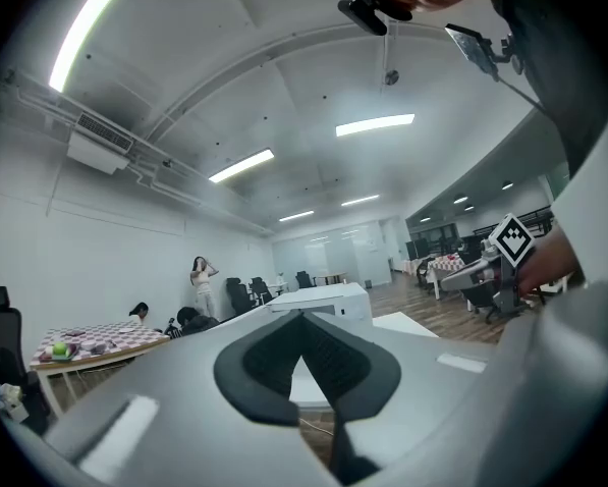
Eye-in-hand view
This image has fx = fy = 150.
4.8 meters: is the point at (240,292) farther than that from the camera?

no

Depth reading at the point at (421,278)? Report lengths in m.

around 3.83 meters

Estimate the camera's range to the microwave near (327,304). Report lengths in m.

around 0.64 meters

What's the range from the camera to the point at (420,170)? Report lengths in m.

around 3.61 meters

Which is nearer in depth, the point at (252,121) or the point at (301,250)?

the point at (252,121)

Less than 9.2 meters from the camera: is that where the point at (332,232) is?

yes

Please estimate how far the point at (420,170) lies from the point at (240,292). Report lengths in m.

around 5.87 meters

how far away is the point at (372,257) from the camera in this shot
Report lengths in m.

around 5.63 meters

